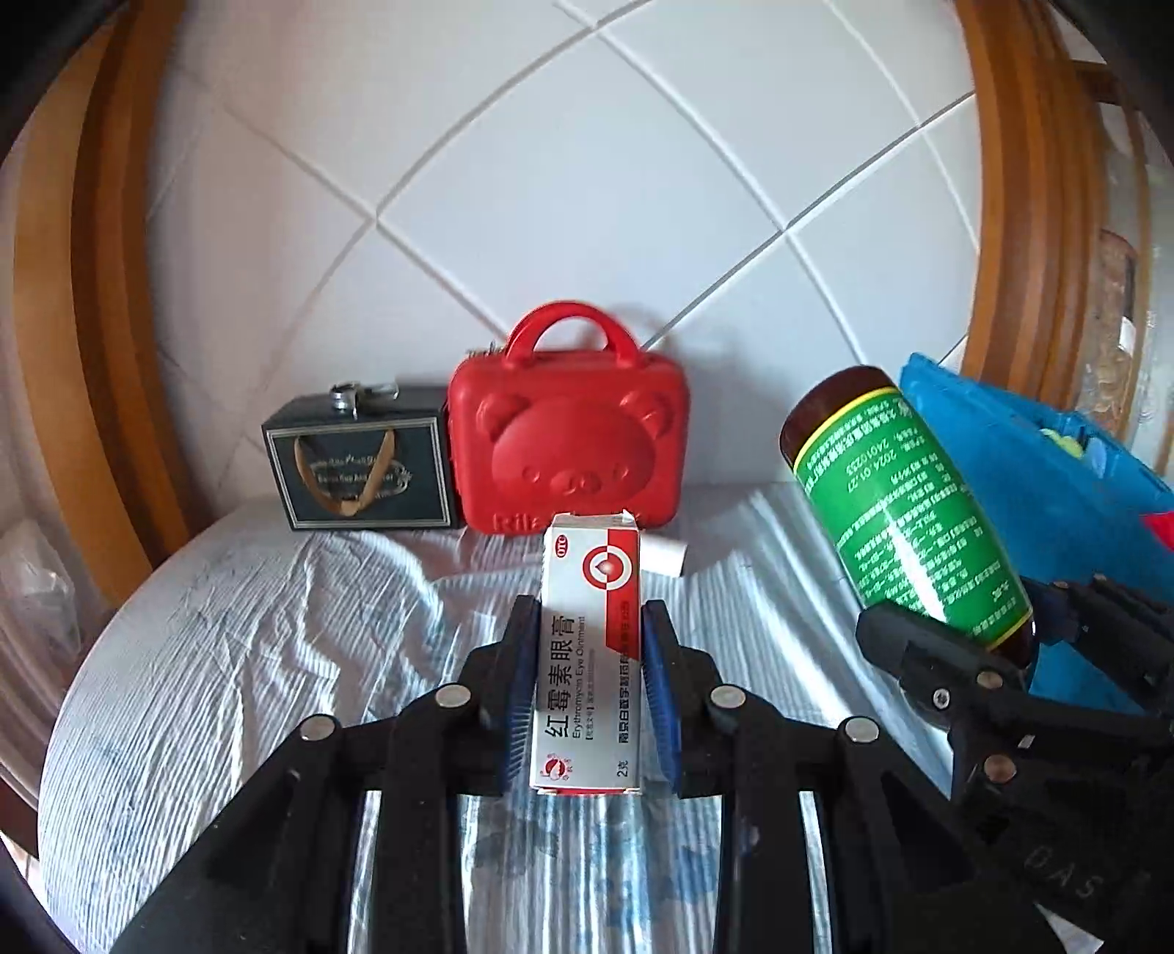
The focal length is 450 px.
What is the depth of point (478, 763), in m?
0.064
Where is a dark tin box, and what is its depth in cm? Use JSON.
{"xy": [356, 459], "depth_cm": 53.5}
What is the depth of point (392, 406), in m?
0.528
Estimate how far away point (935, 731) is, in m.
0.314
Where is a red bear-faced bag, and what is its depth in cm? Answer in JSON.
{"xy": [548, 432], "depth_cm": 49.9}
